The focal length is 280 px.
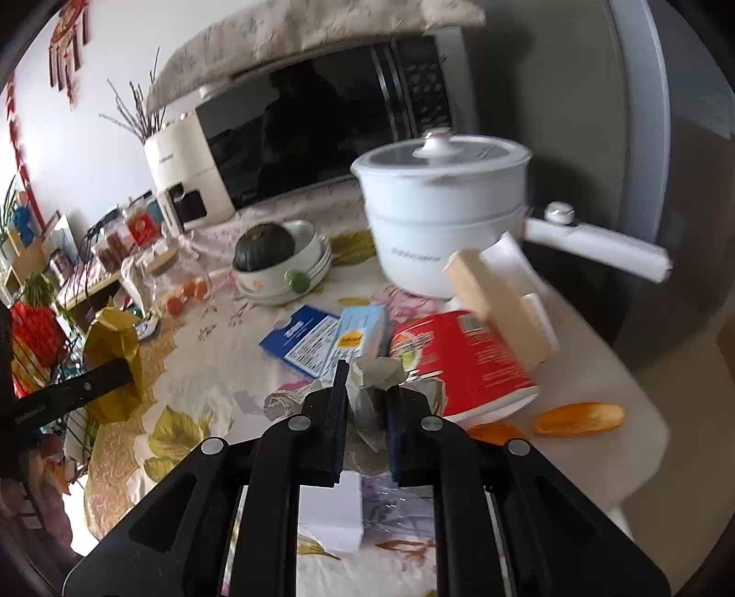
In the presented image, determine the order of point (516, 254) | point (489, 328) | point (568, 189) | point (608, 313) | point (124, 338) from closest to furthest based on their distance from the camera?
point (124, 338) → point (489, 328) → point (516, 254) → point (608, 313) → point (568, 189)

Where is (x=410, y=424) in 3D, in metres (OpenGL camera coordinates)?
(0.013, -0.037, -0.077)

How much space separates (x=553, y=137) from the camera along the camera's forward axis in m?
0.366

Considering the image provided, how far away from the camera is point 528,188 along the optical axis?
1.721 ft

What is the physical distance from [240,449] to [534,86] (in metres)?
0.625

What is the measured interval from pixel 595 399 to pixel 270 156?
597 millimetres

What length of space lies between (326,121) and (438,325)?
1.323ft

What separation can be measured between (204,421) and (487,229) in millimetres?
413

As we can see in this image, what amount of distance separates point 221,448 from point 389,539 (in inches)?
7.52

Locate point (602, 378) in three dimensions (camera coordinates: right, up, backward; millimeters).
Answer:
(249, -83, -214)

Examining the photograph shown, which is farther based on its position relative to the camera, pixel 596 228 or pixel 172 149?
pixel 172 149

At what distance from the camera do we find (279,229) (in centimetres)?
43.2

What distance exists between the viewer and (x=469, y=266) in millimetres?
249

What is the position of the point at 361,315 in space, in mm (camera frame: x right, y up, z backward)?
(-6, -16, -298)

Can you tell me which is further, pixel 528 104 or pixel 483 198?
pixel 528 104

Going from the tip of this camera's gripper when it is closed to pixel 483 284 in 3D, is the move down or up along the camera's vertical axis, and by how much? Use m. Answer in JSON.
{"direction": "up", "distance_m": 0.050}

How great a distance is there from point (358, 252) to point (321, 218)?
4.75 inches

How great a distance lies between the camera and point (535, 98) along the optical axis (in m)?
0.359

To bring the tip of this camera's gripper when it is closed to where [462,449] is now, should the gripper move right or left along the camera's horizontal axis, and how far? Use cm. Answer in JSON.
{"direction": "right", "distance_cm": 2.4}

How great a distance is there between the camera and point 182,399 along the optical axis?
0.328 metres

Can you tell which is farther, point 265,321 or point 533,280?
point 265,321

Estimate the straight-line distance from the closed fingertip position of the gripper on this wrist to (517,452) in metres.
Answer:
0.079

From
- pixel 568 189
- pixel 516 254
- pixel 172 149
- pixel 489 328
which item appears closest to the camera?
pixel 489 328

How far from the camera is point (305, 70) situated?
350mm

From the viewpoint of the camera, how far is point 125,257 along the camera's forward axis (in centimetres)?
64.4

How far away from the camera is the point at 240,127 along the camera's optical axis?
1.325ft

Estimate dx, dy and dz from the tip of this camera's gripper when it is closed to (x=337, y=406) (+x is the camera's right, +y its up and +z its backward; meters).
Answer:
(-0.011, 0.002, 0.043)
